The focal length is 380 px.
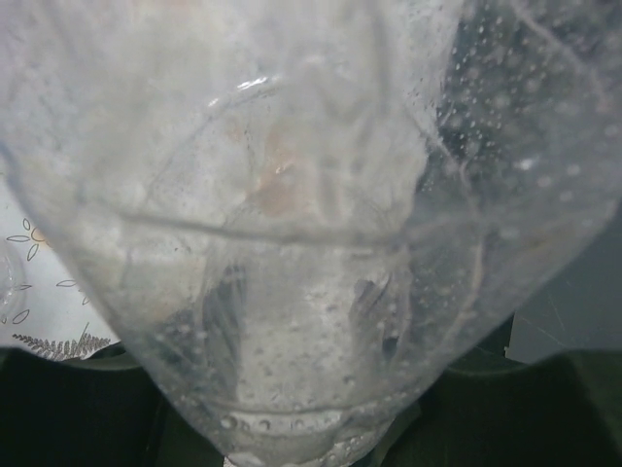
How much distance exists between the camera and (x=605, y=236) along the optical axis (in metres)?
0.387

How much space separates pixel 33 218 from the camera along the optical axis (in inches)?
8.78

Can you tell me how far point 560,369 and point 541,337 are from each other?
358 millimetres

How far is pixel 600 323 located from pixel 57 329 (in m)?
0.458

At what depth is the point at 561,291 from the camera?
0.355 metres

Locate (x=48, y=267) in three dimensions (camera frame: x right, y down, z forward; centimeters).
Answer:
(-14.9, 1.8, 22.0)

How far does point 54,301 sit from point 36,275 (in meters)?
0.018

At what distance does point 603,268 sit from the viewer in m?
0.379

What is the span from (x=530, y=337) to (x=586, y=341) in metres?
0.073

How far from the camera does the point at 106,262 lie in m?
0.230

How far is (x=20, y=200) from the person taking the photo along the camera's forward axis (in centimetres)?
22.3

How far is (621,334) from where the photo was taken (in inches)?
14.76

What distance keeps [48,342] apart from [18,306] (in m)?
0.026

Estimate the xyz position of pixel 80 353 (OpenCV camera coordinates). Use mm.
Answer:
(-130, 68, 219)

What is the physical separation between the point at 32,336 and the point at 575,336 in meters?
0.434

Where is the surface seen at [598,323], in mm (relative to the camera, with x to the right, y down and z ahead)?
(287, 84, 366)

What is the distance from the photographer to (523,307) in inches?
13.21

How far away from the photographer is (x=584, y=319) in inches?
14.20
